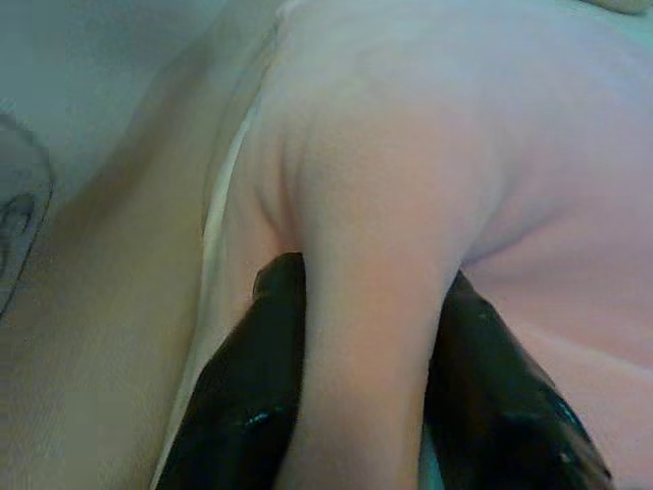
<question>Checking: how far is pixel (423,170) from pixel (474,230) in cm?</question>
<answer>1.5 centimetres</answer>
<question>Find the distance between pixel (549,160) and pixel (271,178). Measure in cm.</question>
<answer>6.6 centimetres</answer>
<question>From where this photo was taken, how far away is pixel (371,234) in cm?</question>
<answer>6.7 centimetres</answer>
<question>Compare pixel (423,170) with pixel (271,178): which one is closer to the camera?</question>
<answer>pixel (423,170)</answer>
